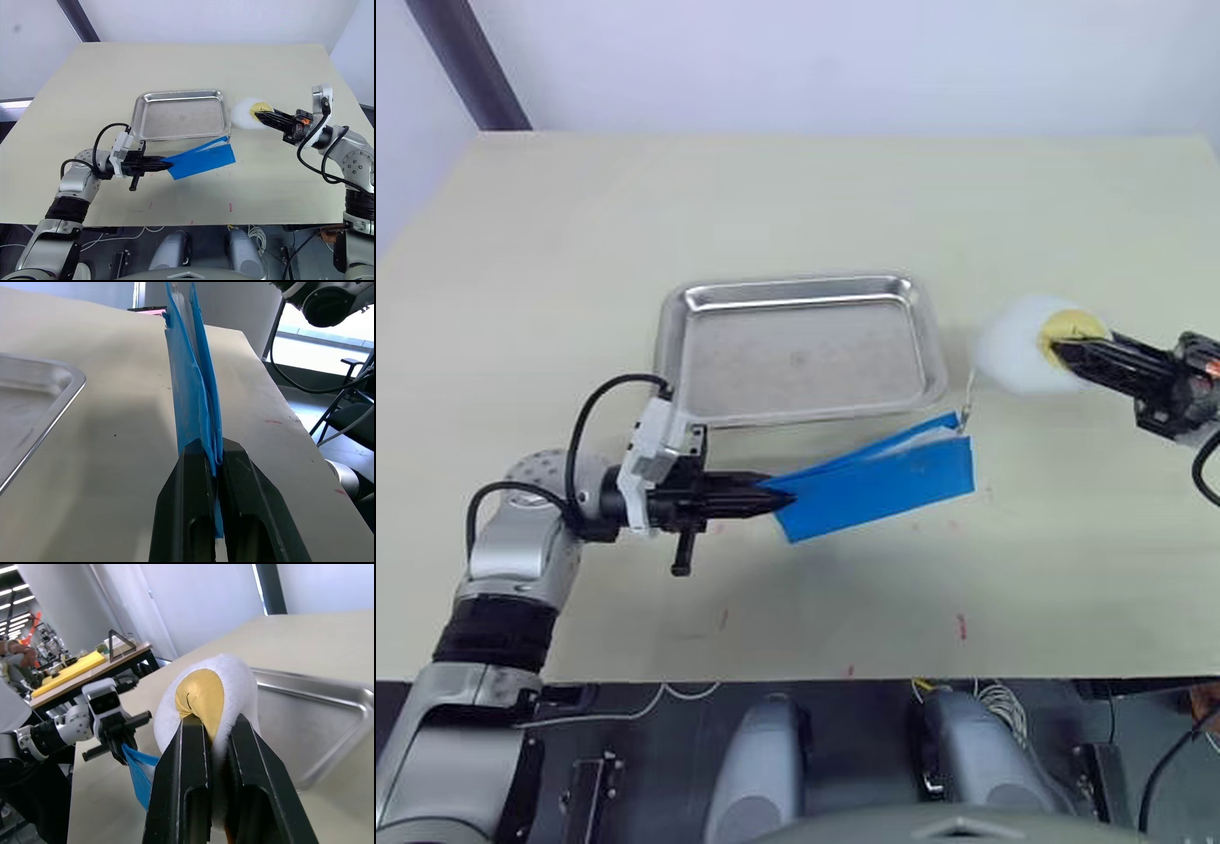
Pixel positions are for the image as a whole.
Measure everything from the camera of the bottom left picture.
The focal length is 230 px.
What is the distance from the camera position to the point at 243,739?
66mm

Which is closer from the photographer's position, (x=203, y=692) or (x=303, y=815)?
(x=303, y=815)

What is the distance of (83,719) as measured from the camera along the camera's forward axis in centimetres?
41.1

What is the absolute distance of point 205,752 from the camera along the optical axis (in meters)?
0.063

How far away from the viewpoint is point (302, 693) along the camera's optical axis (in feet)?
1.272

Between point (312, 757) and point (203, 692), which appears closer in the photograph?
point (203, 692)

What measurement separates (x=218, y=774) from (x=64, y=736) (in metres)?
0.412

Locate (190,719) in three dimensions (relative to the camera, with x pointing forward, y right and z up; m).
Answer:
(0.078, 0.002, -0.007)

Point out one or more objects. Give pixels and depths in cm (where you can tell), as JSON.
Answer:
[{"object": "toy", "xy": [205, 688], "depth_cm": 8.3}, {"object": "pack", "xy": [140, 774]}]

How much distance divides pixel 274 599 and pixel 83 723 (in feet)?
2.738

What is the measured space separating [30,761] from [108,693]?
0.213m

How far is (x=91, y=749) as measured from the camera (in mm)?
345

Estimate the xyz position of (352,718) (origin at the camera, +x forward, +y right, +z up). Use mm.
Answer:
(296, 220, -24)

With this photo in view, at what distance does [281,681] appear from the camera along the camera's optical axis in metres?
0.434

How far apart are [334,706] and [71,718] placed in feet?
1.413

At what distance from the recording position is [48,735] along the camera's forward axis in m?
0.404

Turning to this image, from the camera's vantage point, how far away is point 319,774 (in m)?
0.242

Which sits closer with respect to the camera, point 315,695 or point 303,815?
point 303,815
